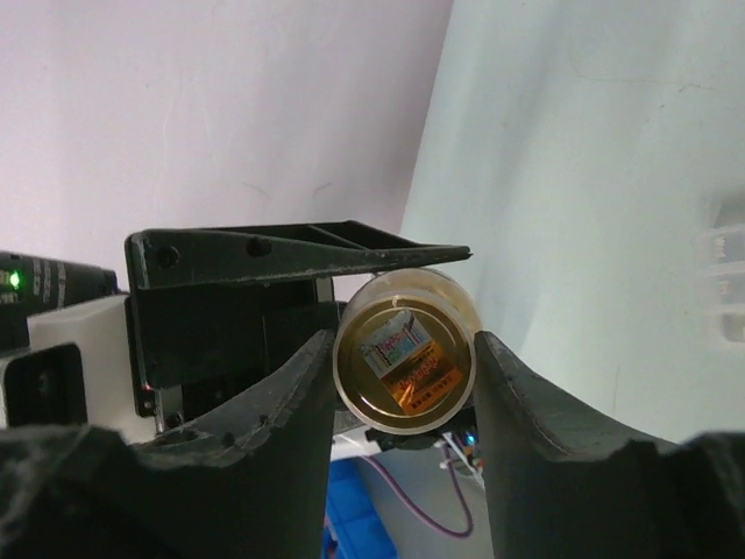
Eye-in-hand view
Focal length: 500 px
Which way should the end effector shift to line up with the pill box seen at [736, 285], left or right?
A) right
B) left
A
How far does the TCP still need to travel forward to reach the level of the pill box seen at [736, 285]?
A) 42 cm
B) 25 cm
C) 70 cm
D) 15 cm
D
